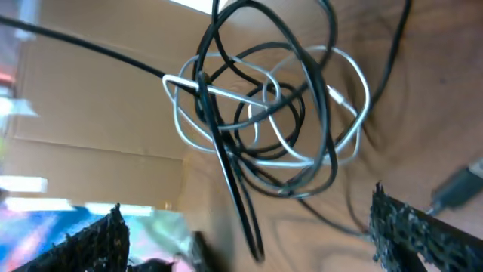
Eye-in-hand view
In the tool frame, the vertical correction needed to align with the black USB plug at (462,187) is 2 cm down.
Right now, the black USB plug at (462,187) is 15 cm from the gripper tips.
